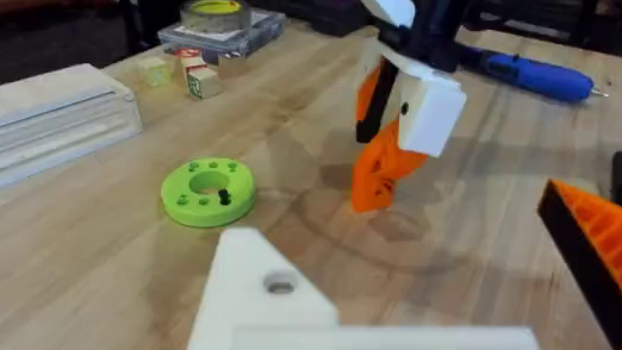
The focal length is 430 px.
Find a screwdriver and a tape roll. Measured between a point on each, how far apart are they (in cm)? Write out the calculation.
Screwdriver: at (552, 81), depth ≈ 64.3 cm
Tape roll: at (211, 16), depth ≈ 67.8 cm
Difference in the image plane ≈ 52.7 cm
Depth difference = 67.8 - 64.3 = 3.5 cm
Total distance = √(difference in the image plane² + depth difference²) = √(52.7² + 3.5²) = 52.8 cm
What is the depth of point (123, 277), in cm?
34.8
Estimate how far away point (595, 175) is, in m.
0.504
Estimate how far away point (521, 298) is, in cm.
35.6
